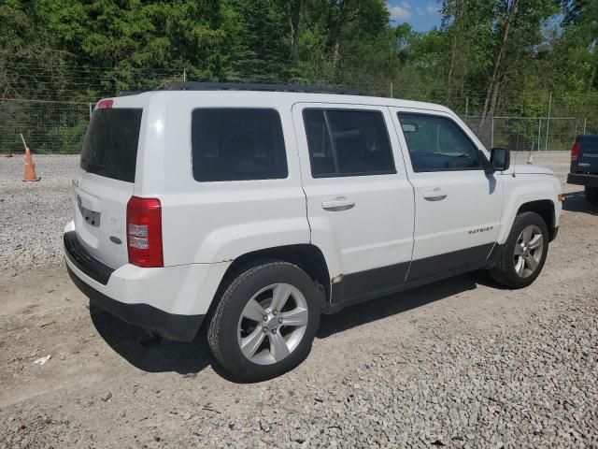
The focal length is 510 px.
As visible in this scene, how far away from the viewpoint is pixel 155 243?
2938 mm

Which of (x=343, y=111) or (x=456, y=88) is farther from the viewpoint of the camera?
(x=456, y=88)

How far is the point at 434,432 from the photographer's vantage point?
2934 mm

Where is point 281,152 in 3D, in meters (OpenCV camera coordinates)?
(-0.12, -0.49, 3.45)

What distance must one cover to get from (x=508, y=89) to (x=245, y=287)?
3259 cm

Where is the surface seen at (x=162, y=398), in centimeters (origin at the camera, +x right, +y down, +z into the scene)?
(-88, 112, 327)

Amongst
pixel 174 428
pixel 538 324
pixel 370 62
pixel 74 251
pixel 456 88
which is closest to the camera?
pixel 174 428

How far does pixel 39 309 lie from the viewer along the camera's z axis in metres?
4.58

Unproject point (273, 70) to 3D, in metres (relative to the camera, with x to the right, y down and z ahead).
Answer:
(-1.43, -8.56, 28.38)

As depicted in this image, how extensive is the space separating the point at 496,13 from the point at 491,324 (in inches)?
1285

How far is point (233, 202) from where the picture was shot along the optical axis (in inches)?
124

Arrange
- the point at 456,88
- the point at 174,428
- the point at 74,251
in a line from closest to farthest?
1. the point at 174,428
2. the point at 74,251
3. the point at 456,88

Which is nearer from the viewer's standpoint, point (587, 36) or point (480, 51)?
point (480, 51)

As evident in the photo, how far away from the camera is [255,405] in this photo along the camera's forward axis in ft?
10.5

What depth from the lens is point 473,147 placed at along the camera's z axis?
15.4 feet

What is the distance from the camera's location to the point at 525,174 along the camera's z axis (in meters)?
5.11

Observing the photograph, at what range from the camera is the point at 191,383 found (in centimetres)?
346

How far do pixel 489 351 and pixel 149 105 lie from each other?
9.92 feet

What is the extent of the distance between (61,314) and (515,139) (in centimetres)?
2678

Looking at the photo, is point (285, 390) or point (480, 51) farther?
point (480, 51)

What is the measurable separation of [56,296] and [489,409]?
3.93 m

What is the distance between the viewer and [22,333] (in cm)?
412

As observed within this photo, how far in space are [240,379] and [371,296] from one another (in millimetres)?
1239
